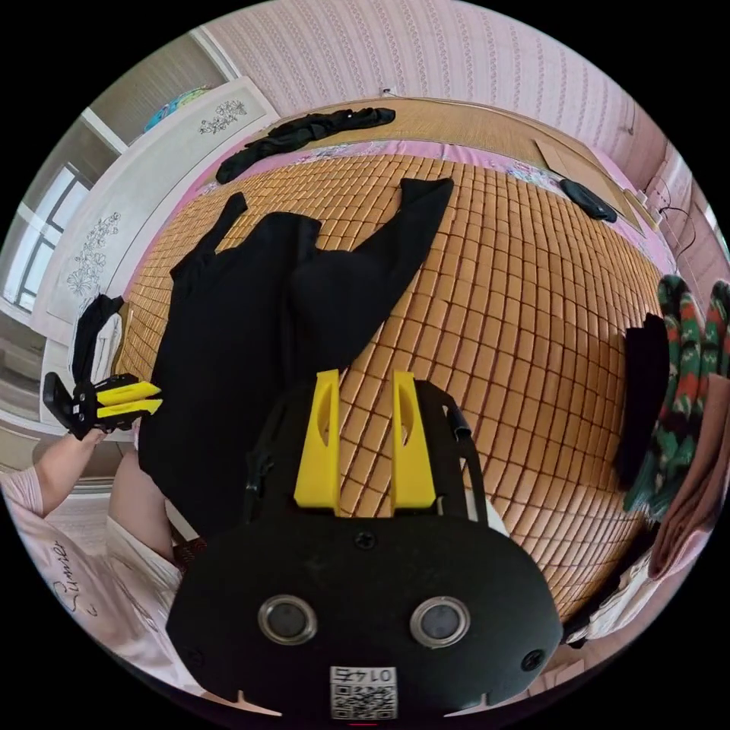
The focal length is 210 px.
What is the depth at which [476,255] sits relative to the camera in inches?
10.76

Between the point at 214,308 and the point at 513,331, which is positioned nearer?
the point at 513,331

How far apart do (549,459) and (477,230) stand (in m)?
0.360

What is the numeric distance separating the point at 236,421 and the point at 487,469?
0.346m

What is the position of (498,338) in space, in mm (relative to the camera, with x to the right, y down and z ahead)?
(171, -44, 245)

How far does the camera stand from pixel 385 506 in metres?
0.228

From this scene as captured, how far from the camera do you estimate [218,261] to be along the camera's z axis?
36.7 cm

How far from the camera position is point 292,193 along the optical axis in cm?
40.5

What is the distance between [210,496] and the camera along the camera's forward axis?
264 mm

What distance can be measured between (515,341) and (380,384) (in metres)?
0.188

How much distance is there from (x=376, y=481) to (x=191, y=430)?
0.323m

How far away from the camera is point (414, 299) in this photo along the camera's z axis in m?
0.278

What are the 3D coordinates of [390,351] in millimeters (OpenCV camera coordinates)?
(30, -26, 269)

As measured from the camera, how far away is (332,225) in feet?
1.118

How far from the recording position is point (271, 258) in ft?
1.080

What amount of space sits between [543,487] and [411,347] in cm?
25.6

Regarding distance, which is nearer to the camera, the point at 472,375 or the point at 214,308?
the point at 472,375

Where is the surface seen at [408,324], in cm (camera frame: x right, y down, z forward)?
(5.5, -6.3, 27.2)

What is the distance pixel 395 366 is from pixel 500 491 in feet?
0.677

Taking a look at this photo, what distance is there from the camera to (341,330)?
0.259 m
